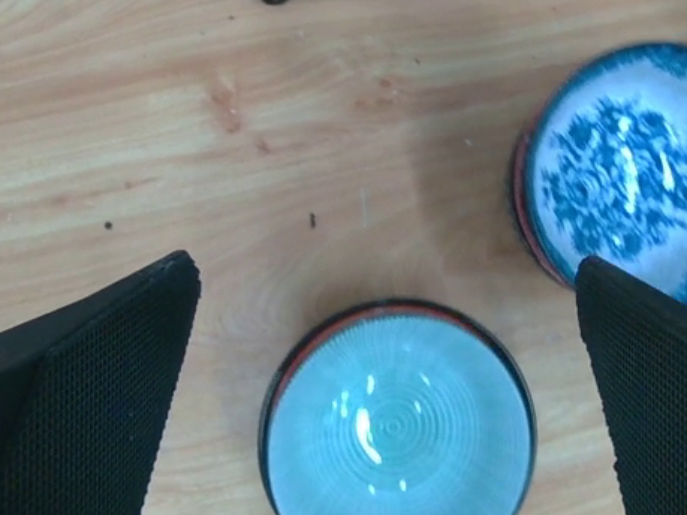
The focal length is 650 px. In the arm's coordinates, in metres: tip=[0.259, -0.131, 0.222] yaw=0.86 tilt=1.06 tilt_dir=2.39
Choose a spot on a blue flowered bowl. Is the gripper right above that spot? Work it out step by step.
Blue flowered bowl: pixel (651, 171)
Where the gripper would land: (358, 291)
Error right in the picture ≈ 0.143 m
Error up in the picture ≈ 0.061 m
Picture right, in the arm's axes = (cos(yaw), sin(yaw)) = (cos(0.86), sin(0.86)) = (0.652, 0.758)
Picture up, in the arm's axes = (-sin(yaw), cos(yaw)) = (-0.758, 0.652)
Move = error right × picture right + error up × picture up = 0.143 × (0.652, 0.758) + 0.061 × (-0.758, 0.652) = (0.047, 0.148) m
New position = tip + move = (0.259, -0.131) + (0.047, 0.148) = (0.306, 0.017) m
Length of the move = √(0.047² + 0.148²) = 0.155 m
Lined up (within 0.02 m)? 0.155 ≥ 0.02, so no
